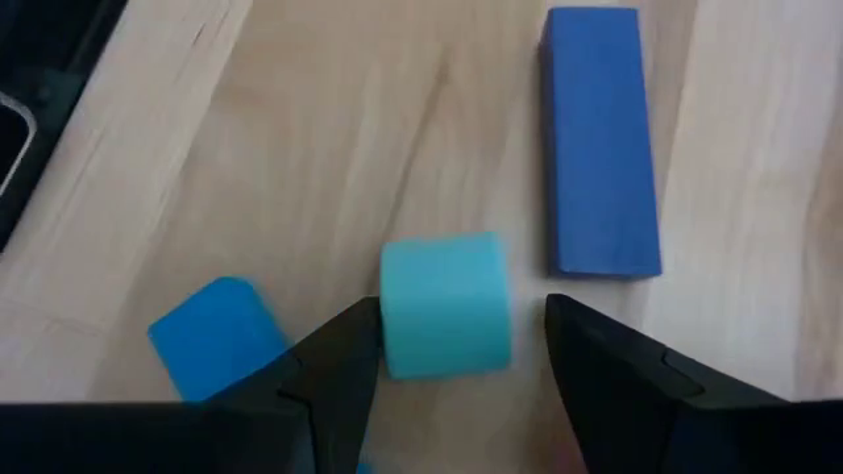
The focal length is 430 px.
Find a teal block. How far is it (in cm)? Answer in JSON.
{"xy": [445, 306], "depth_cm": 9.6}
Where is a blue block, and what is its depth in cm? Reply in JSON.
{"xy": [216, 335], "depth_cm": 10.2}
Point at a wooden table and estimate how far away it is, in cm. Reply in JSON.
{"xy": [329, 145], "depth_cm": 12.7}
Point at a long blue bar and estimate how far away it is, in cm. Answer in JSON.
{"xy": [599, 142], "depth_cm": 10.8}
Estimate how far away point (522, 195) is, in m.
0.120
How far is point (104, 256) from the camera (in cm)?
12.3
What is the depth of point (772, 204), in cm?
11.5
